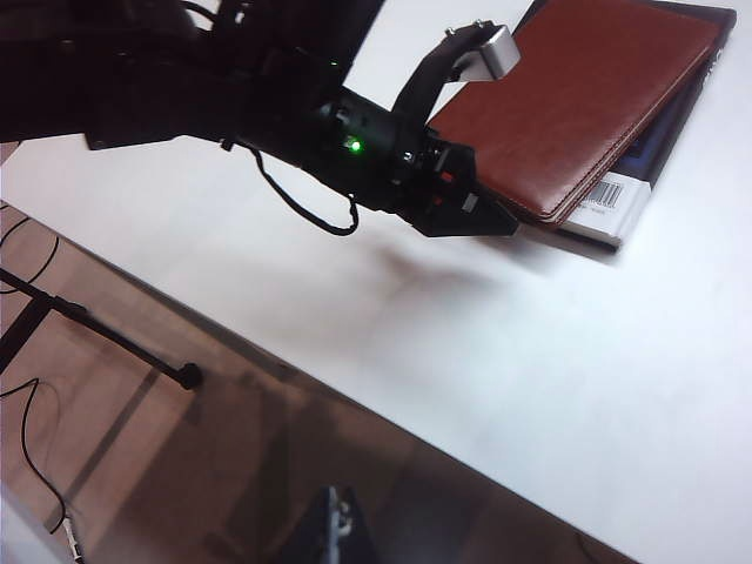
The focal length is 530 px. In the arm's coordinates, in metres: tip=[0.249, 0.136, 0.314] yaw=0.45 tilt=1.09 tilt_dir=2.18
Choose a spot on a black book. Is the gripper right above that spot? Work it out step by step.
Black book: at (640, 194)
Where the gripper would land: (512, 561)
Offset right in the picture ~ 0.121 m
Offset up in the picture ~ 0.245 m
Picture right, in the arm's axes = (cos(yaw), sin(yaw)) = (cos(0.45), sin(0.45)) = (0.900, 0.435)
Picture up, in the arm's axes = (-sin(yaw), cos(yaw)) = (-0.435, 0.900)
Move = offset right * picture right + offset up * picture up = 0.121 * (0.900, 0.435) + 0.245 * (-0.435, 0.900) = (0.002, 0.273) m
New position = tip + move = (0.249, 0.136) + (0.002, 0.273) = (0.251, 0.409) m
Distance to move = sqrt(0.002**2 + 0.273**2) = 0.273 m
Lined up (within 0.02 m)? 0.273 >= 0.02, so no
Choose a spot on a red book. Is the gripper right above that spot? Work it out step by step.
Red book: at (576, 99)
Where the gripper would land: (512, 561)
Offset right in the picture ~ 0.089 m
Offset up in the picture ~ 0.328 m
Picture right, in the arm's axes = (cos(yaw), sin(yaw)) = (cos(0.45), sin(0.45)) = (0.900, 0.435)
Picture up, in the arm's axes = (-sin(yaw), cos(yaw)) = (-0.435, 0.900)
Move = offset right * picture right + offset up * picture up = 0.089 * (0.900, 0.435) + 0.328 * (-0.435, 0.900) = (-0.063, 0.334) m
New position = tip + move = (0.249, 0.136) + (-0.063, 0.334) = (0.186, 0.470) m
Distance to move = sqrt((-0.063)**2 + 0.334**2) = 0.340 m
Lined up (within 0.02 m)? 0.340 >= 0.02, so no
